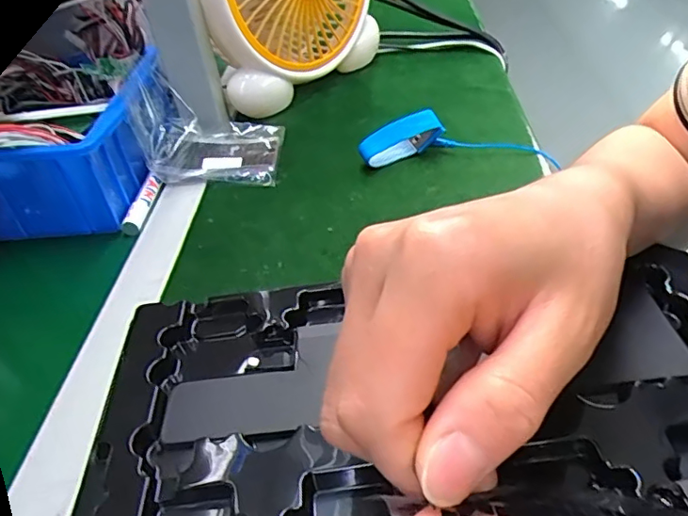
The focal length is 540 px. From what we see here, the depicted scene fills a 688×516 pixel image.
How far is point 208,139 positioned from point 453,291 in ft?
1.424

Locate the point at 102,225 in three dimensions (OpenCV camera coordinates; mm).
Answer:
(-202, -27, 453)

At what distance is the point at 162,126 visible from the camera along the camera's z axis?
1.581ft

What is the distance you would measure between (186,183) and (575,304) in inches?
15.86

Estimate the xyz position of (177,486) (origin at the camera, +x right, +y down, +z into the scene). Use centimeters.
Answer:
(-6.6, 9.0, 21.5)

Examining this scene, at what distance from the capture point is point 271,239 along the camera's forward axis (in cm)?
41.8

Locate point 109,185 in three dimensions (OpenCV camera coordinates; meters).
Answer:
(-0.189, -0.058, 0.438)

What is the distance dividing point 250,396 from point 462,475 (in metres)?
0.141

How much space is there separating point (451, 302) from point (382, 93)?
1.626 feet

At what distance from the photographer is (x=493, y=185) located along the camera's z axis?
451 mm

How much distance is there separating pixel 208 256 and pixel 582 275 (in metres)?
0.314

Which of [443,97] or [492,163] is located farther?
[443,97]

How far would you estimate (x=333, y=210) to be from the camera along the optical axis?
43.8cm

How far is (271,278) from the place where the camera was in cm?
39.3

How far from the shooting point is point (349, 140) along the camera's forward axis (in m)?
0.532

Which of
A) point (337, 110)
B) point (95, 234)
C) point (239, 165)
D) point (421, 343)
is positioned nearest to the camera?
point (421, 343)

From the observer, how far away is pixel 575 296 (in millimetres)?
144

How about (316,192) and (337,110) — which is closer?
(316,192)

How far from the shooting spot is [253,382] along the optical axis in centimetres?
25.1

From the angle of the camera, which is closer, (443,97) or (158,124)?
(158,124)

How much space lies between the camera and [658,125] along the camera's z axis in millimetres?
336

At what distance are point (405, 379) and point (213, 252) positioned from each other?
31.3cm

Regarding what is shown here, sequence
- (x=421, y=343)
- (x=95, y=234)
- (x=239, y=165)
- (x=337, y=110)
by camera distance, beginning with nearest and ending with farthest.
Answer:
1. (x=421, y=343)
2. (x=95, y=234)
3. (x=239, y=165)
4. (x=337, y=110)
